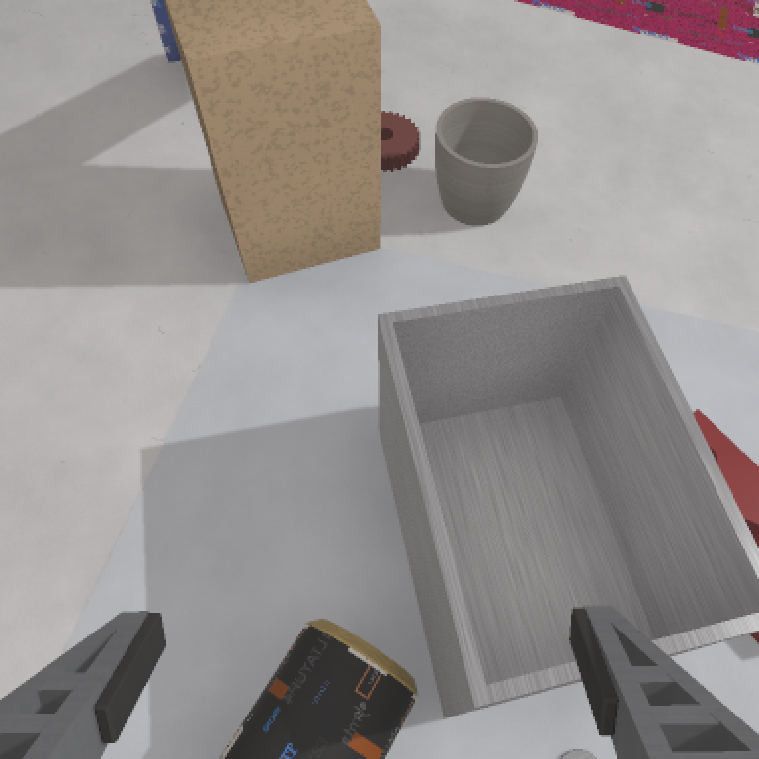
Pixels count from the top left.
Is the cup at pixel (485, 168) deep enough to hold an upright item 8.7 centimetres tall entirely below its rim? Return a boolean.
False
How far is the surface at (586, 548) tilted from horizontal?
0°
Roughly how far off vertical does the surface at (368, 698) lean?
65°
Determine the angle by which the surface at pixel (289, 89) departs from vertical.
0°
